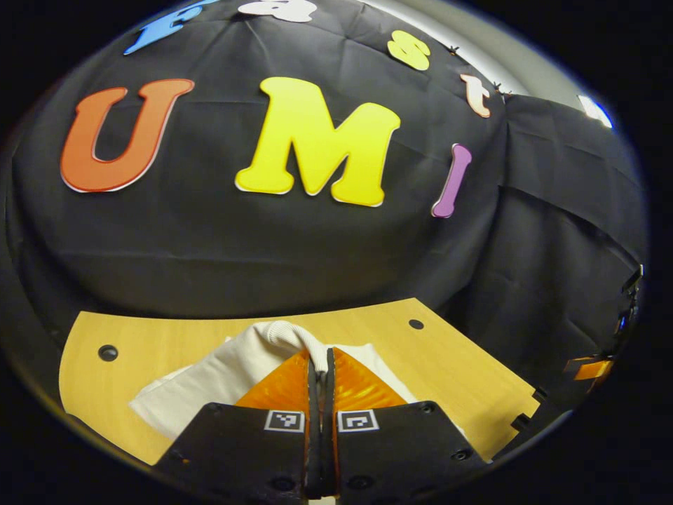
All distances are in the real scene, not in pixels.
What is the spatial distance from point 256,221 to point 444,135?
0.614 metres

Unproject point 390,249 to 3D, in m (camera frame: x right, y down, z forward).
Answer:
(0.159, -0.011, 0.642)

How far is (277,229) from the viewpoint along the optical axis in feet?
1.507

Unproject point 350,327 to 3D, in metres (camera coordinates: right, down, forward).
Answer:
(0.038, 0.225, 0.565)

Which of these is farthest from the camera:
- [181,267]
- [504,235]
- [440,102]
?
[504,235]

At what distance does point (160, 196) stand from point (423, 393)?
27.31 inches

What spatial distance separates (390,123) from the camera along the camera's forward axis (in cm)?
45.8

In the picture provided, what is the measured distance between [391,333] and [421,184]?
473 millimetres

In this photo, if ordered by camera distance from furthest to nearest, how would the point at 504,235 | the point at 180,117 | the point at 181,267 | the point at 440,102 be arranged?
the point at 504,235 > the point at 440,102 > the point at 181,267 > the point at 180,117

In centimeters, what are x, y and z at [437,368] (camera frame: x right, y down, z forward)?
(24.8, 31.5, 43.6)

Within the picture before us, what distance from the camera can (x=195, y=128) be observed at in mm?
297

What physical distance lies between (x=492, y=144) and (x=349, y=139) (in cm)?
73.6

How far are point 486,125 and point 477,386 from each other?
1026mm

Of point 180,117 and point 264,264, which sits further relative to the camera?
point 264,264

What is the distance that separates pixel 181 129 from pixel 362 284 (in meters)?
0.637

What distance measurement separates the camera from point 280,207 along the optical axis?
0.441m

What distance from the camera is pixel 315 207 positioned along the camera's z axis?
475 mm

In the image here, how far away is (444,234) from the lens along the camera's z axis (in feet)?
2.460

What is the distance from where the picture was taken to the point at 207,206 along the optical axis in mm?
373

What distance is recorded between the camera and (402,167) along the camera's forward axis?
0.536m

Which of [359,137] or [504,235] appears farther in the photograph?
[504,235]

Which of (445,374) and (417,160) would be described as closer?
(445,374)

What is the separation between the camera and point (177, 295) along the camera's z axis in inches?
16.22
